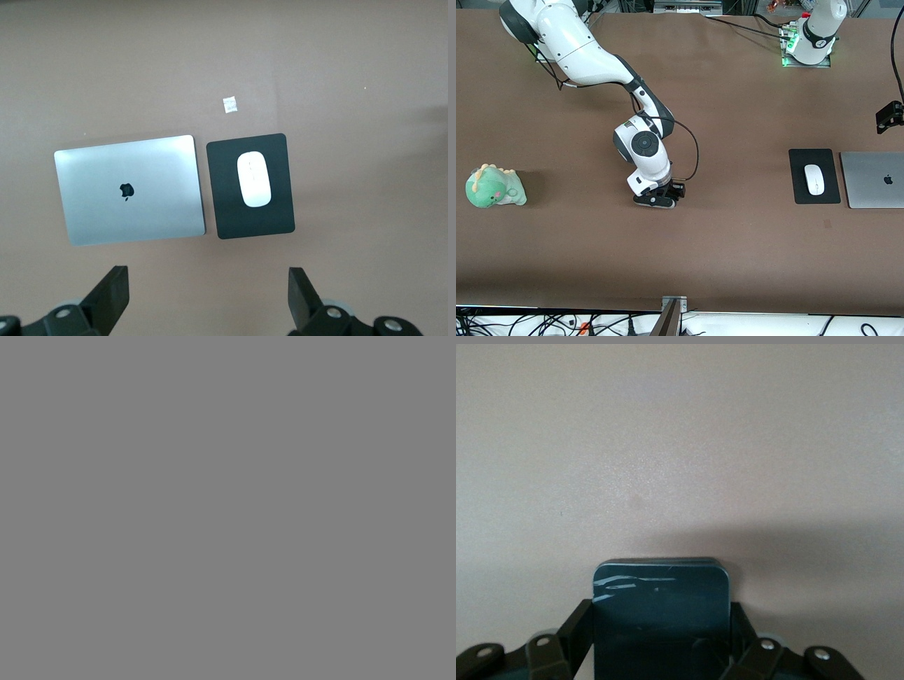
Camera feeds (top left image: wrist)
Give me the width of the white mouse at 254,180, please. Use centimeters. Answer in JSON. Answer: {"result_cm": 6}
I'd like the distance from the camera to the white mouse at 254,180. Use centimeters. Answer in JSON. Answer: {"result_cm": 56}
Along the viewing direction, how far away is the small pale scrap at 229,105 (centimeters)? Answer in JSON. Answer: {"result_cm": 55}
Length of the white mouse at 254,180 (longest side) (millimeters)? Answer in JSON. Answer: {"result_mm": 115}
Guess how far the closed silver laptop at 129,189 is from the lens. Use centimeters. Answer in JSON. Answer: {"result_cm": 57}
